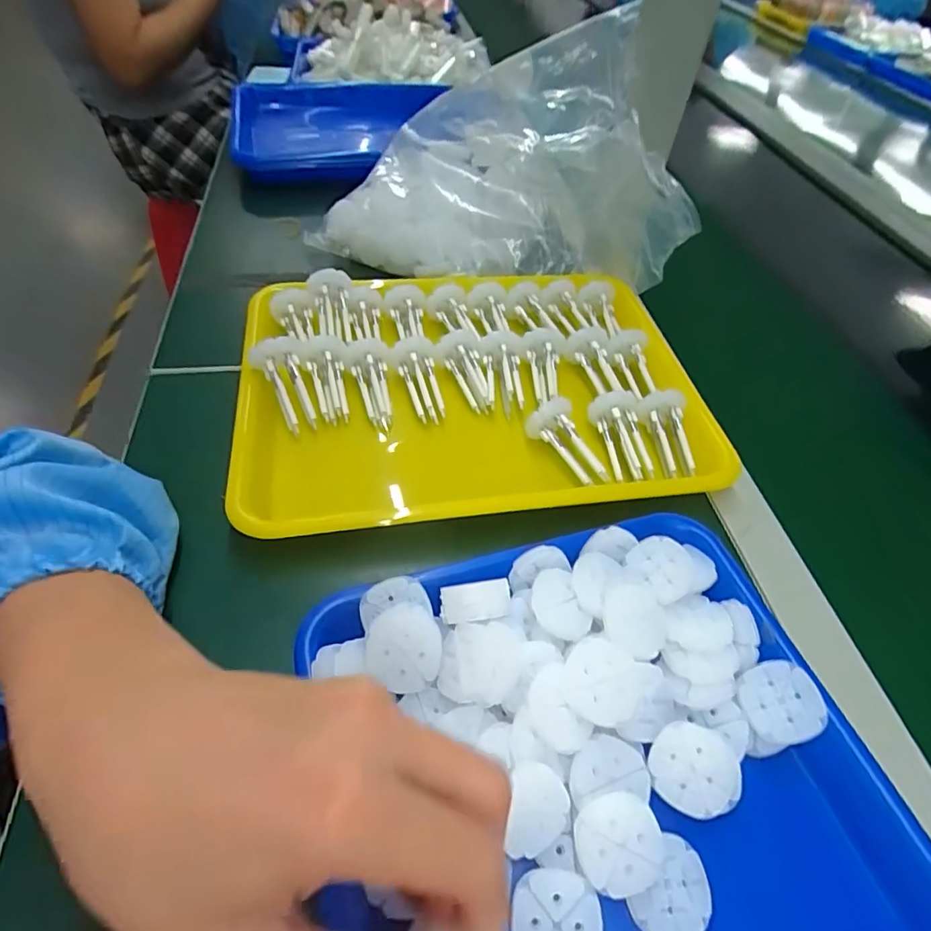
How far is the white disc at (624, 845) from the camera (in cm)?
21.8
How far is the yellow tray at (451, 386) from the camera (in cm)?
40.0
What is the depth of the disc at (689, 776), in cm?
24.0
